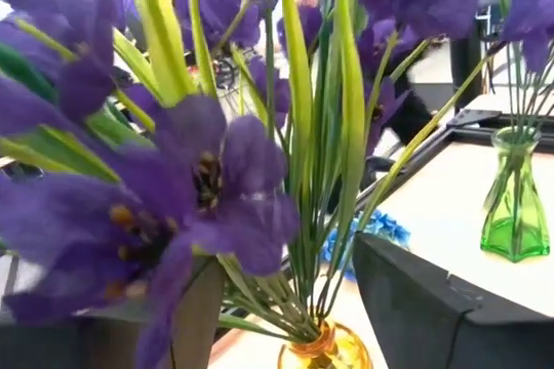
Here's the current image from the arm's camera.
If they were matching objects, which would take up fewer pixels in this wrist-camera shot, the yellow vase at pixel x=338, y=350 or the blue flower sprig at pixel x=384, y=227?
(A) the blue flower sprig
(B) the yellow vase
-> (A) the blue flower sprig
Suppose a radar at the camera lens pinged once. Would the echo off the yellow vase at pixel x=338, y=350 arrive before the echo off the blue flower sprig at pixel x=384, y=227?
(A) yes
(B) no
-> (A) yes
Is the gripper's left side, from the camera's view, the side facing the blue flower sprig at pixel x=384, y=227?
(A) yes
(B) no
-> (B) no
